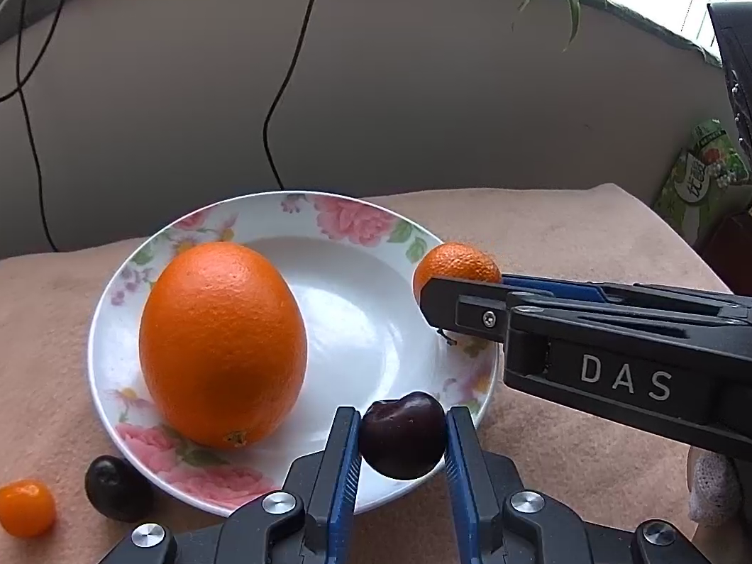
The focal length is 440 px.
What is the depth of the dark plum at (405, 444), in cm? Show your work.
Real size ≈ 2.2 cm
Edge pixels: (393, 399), (414, 478)
Size in the image = √((414 - 393)² + (478 - 399)²) = 82 px
Distance from the camera = focal length × real size / size in the image = 440 × 2.2 / 82 = 11.8 cm
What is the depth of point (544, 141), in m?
0.51
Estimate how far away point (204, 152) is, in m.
0.35
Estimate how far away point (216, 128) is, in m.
0.34
